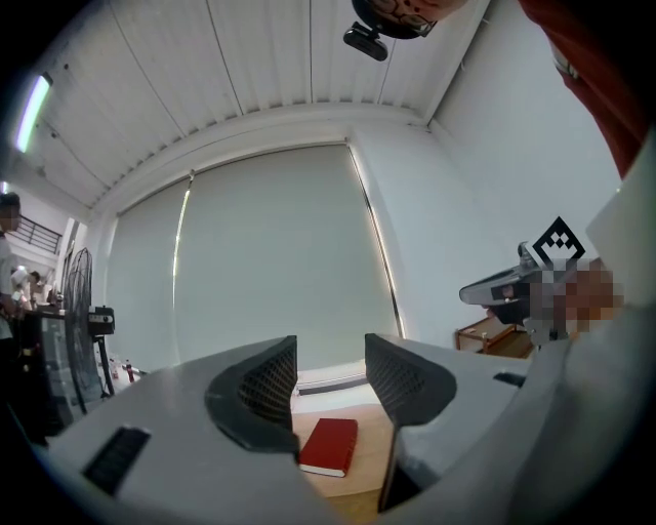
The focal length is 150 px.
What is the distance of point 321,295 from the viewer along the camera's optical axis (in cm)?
105.1

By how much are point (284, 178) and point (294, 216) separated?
0.42 metres

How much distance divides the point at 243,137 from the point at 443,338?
240.3 centimetres

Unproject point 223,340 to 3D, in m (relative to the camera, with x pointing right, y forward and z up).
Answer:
(-0.792, 0.934, -0.574)

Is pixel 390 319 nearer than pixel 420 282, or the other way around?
pixel 420 282

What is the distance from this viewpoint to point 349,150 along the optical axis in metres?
1.40

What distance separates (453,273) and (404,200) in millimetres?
634

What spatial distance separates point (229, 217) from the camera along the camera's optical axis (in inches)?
45.43

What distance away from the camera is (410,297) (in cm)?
90.4

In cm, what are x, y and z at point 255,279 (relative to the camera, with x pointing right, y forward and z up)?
(-55.0, 105.1, -11.9)

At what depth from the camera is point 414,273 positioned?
35.88 inches

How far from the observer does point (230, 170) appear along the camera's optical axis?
1277 millimetres

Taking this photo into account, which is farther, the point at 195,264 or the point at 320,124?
the point at 320,124

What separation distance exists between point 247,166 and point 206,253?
3.071 ft

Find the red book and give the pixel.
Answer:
(328, 445)

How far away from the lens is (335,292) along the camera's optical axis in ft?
3.48

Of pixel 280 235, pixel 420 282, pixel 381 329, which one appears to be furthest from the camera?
pixel 280 235

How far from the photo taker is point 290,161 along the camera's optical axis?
1.32 m
